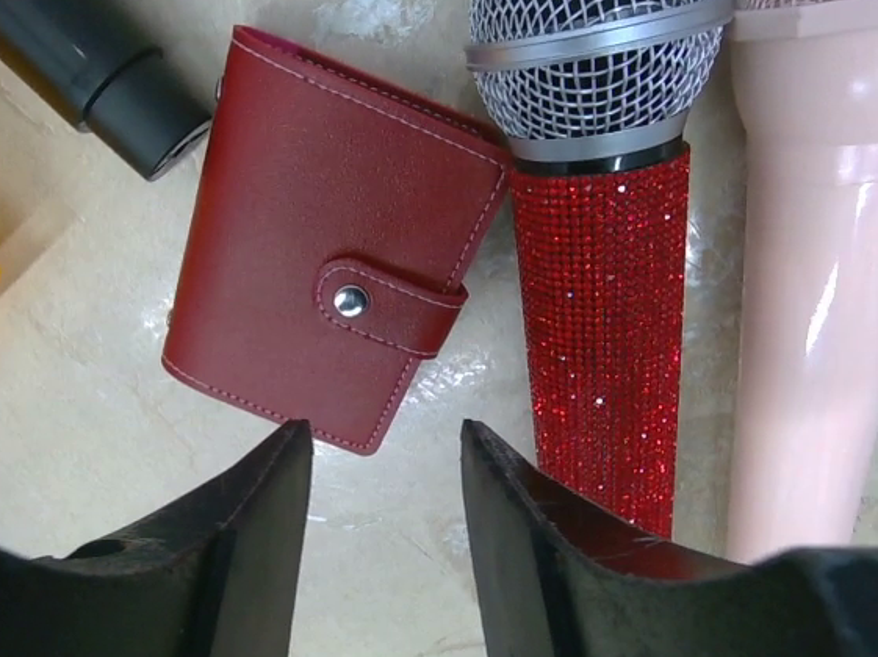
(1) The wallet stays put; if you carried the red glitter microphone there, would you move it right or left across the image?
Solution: Left
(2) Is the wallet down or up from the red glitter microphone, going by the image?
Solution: Down
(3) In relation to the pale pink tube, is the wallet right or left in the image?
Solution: Left
